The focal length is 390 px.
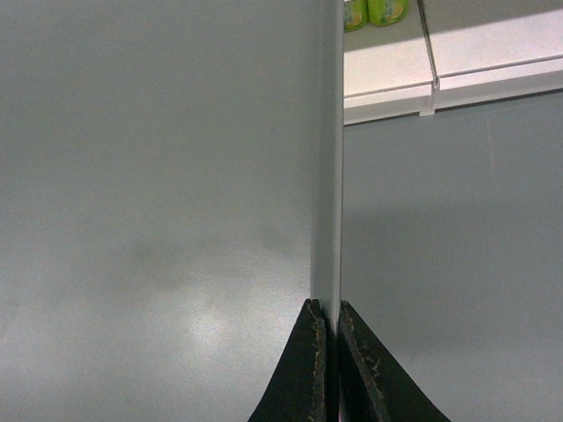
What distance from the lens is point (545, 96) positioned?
101.6 centimetres

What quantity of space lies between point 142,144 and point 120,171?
0.012 metres

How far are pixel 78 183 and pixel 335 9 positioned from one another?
106mm

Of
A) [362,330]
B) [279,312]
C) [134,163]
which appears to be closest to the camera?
[362,330]

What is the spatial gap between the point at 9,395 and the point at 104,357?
1.70 inches

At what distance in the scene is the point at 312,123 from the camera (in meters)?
0.122

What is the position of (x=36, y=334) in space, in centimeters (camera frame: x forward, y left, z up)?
(12.7, 8.0, -4.1)

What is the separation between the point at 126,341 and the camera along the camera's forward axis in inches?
4.52

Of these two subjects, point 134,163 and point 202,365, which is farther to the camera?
point 134,163

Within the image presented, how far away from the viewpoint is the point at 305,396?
66mm

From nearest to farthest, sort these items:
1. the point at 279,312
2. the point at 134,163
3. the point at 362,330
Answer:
the point at 362,330 → the point at 279,312 → the point at 134,163

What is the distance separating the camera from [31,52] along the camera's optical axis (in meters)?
0.167

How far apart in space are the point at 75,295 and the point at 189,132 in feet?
0.212

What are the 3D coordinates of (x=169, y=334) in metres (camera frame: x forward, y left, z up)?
(0.112, 0.032, -0.036)

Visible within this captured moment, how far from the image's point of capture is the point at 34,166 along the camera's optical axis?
146mm

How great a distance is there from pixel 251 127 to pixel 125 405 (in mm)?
91

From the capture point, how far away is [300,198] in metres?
0.114

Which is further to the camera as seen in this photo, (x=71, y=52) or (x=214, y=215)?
(x=71, y=52)

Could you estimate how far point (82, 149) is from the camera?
0.466ft

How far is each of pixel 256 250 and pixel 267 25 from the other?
8.0 cm

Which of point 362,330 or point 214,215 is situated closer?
point 362,330

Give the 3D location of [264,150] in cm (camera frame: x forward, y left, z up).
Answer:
(12.3, 0.5, 1.9)

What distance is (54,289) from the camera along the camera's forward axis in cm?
12.9
